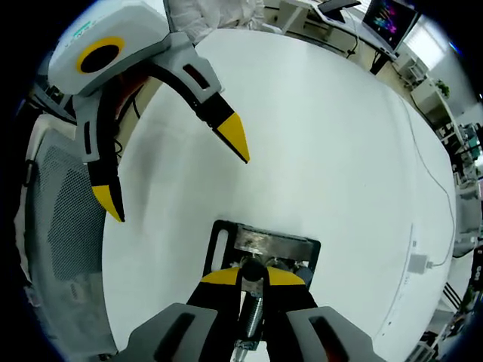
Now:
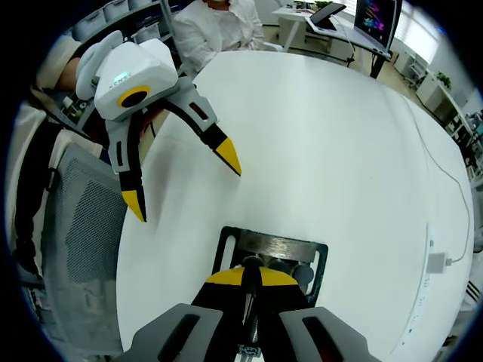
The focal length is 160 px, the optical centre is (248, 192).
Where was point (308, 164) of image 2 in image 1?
[305, 158]
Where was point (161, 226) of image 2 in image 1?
[148, 219]
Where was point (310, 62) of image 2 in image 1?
[311, 49]
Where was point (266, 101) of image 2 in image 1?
[264, 85]
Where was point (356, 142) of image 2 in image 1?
[353, 138]
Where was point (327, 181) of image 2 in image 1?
[323, 176]
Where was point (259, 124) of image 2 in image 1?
[255, 109]
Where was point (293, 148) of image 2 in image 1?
[291, 139]
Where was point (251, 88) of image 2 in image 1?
[248, 70]
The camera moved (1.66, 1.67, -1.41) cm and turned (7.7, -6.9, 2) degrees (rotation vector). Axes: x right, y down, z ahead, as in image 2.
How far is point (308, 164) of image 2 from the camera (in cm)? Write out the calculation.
Match in image 1: (305, 158)
Lens distortion: small
Corrected for the turn = (305, 158) rotated by (-7.7, 6.9, -2) degrees = (325, 176)
Disparity in x = 325 - 308 = 17 px
Pixels from centre = 325 - 248 = 77 px
Depth = (focal length × move right - pixels from centre × move ahead) / disparity = (160 × 1.66 - 77 × (-1.41)) / 17 = (265.6 - (-108.57)) / 17 = 374.17 / 17 = 22.0 cm
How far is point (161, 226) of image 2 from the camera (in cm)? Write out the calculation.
Match in image 1: (148, 219)
Lens distortion: too large to triangulate
Depth by eye ≈ 20.6 cm
